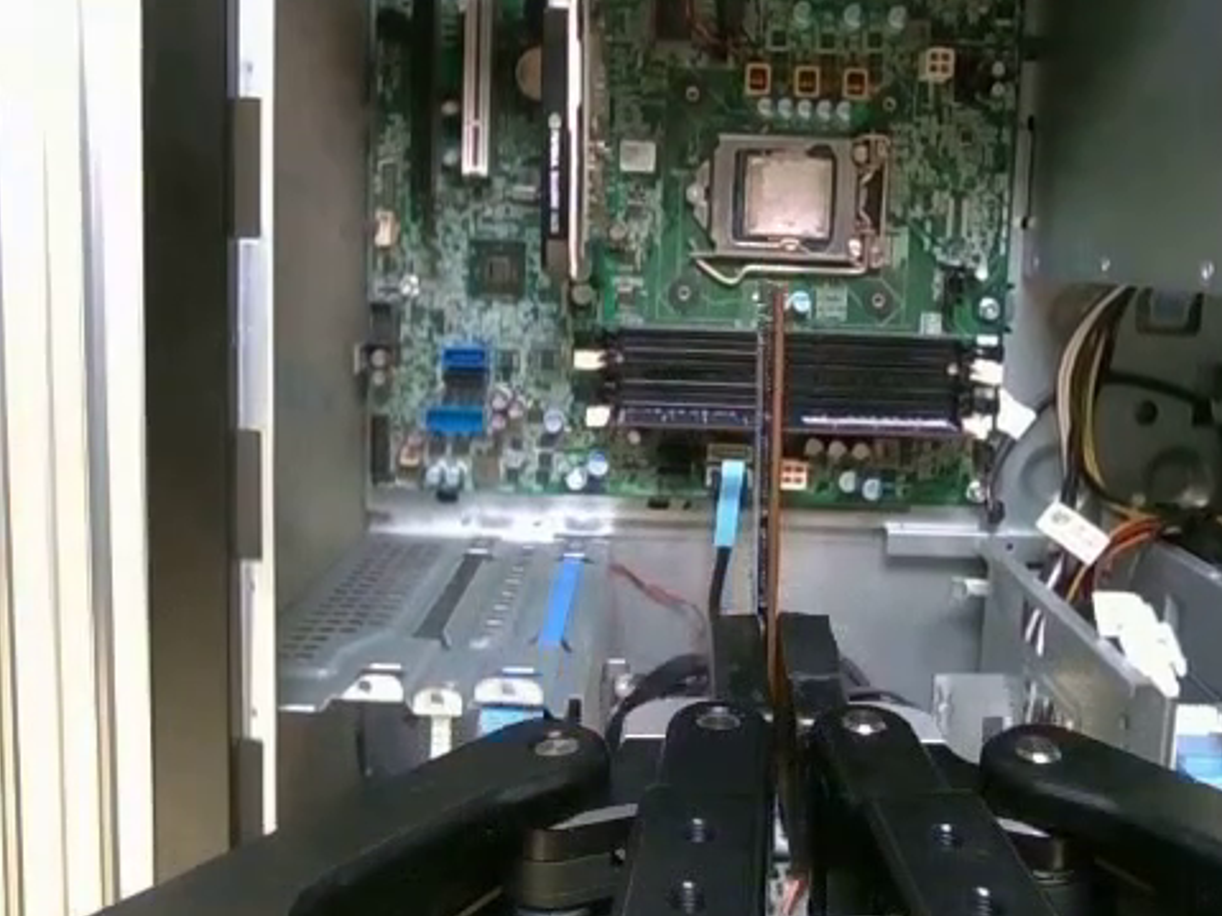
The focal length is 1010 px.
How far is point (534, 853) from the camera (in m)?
0.100
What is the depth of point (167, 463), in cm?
23.4
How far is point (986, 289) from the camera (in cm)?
39.1
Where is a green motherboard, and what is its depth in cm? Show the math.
Pixel: (807, 65)
Opposite edges: (372, 165), (1009, 188)
Size in pixels = √((1009 − 372)² + (188 − 165)²) = 637 px
Actual size ≈ 24.3 cm
Distance = focal length × actual size / size in pixels = 1010 × 24.3 / 637 = 38.5 cm
